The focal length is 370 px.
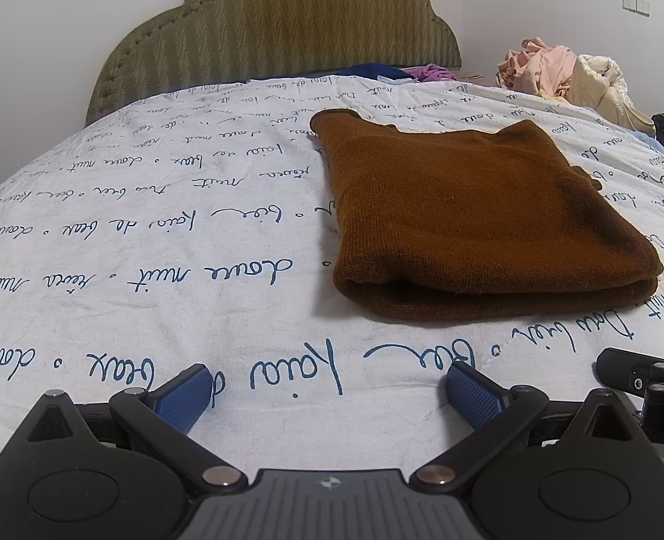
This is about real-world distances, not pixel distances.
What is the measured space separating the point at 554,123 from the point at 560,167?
36.6 centimetres

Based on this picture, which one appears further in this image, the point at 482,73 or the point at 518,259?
the point at 482,73

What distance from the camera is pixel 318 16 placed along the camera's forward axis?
1.240 metres

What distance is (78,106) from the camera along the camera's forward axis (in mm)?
855

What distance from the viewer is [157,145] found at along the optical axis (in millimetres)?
378

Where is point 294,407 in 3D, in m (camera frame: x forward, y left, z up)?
(0.131, 0.014, -0.052)

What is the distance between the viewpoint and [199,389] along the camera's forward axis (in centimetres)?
12.3

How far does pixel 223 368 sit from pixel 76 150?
444mm

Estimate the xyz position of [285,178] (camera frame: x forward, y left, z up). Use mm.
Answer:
(295, 38, 76)

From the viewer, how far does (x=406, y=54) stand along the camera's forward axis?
167.3cm

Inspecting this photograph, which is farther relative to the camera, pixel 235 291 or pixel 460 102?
pixel 460 102

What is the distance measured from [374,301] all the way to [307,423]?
6.2cm

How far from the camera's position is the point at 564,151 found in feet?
1.240

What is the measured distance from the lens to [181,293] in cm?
17.9

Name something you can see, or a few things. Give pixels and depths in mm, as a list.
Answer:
- green padded headboard (274, 33): 1165 mm
- brown knitted garment (476, 218): 188 mm

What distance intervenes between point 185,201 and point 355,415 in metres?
0.214

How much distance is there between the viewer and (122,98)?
916 mm

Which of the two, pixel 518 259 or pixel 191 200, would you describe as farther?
pixel 191 200
